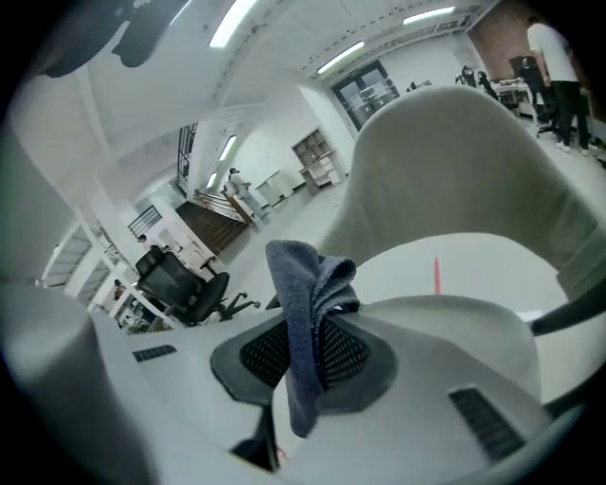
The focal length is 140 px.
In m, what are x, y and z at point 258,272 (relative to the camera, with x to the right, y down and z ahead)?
(-0.725, 0.491, 1.953)

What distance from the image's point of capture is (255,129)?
3189 mm

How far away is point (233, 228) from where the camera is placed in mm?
4123

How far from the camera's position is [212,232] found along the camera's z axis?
407.7 cm

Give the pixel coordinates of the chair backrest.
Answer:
(454, 162)

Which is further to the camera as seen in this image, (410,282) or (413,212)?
(410,282)

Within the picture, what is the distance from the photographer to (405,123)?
16.9cm

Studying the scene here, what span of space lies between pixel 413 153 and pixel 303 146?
346.8cm

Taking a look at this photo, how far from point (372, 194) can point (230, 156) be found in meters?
5.596

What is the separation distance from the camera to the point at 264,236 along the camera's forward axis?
2548 mm

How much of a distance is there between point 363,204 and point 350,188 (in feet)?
0.130

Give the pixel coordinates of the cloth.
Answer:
(308,314)

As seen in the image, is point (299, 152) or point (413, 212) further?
point (299, 152)

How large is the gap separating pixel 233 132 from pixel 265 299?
466.1cm

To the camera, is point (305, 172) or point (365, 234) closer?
point (365, 234)

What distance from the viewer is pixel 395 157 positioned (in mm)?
210

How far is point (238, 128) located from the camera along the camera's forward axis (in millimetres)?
3330

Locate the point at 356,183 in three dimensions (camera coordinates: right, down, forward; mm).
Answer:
(92, -105, 257)

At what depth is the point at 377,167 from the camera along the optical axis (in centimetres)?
23.2
